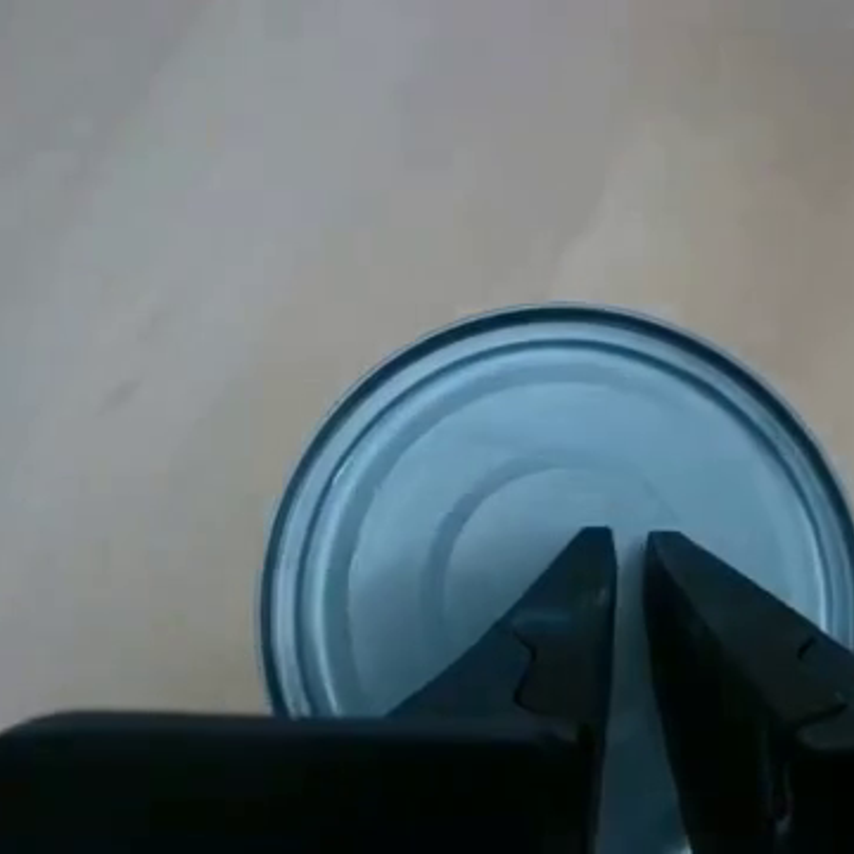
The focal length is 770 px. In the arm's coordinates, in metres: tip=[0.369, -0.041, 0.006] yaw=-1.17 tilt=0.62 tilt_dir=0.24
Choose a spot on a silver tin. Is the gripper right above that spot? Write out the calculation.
Silver tin: at (506, 487)
Spot straight below the gripper: (586, 581)
Error right in the picture ≈ -0.012 m
Error up in the picture ≈ 0.017 m
Picture right, in the arm's axes = (cos(yaw), sin(yaw)) = (cos(-1.17), sin(-1.17)) = (0.390, -0.921)
Picture up, in the arm's axes = (-sin(yaw), cos(yaw)) = (0.921, 0.390)
Move = error right × picture right + error up × picture up = -0.012 × (0.390, -0.921) + 0.017 × (0.921, 0.390) = (0.011, 0.018) m
Goal = tip + move = (0.369, -0.041) + (0.011, 0.018) = (0.380, -0.023) m
Length of the move = √(0.011² + 0.018²) = 0.021 m
Lined up (within 0.02 m)? 0.021 ≥ 0.02, so no
